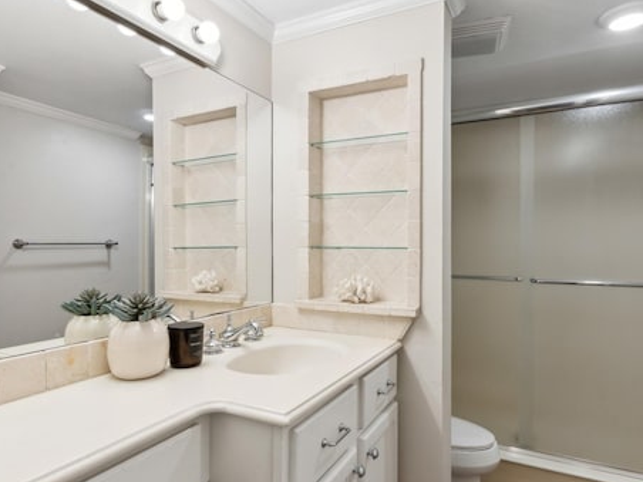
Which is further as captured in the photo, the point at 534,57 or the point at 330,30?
the point at 534,57

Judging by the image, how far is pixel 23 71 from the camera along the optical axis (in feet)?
3.56

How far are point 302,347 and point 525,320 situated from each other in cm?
166

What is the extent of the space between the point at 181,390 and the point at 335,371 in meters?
0.42

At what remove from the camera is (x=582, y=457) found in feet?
7.67

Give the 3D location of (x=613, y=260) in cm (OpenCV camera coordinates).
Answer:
(170, 12, 237)

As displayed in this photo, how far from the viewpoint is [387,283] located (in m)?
1.70

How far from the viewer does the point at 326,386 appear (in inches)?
41.9

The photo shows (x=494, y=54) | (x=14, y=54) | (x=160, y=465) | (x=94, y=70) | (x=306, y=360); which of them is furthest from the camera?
(x=494, y=54)

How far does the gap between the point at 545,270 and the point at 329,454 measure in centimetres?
202

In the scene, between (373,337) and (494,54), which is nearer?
(373,337)

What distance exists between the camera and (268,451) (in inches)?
35.4

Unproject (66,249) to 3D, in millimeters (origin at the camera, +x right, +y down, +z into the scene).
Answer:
(-719, 26, 1161)

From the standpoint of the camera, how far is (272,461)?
896mm

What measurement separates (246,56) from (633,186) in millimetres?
2226

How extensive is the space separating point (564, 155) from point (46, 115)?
8.54 ft

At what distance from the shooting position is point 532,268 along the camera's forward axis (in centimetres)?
254

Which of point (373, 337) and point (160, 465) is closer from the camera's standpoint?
point (160, 465)

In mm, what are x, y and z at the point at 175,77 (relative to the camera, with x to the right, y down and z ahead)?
(-520, -582, 1487)

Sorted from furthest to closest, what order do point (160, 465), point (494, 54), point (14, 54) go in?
point (494, 54), point (14, 54), point (160, 465)

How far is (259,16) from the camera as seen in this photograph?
1.81 meters

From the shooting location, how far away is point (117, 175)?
51.6 inches

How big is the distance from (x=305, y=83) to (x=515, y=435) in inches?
93.5
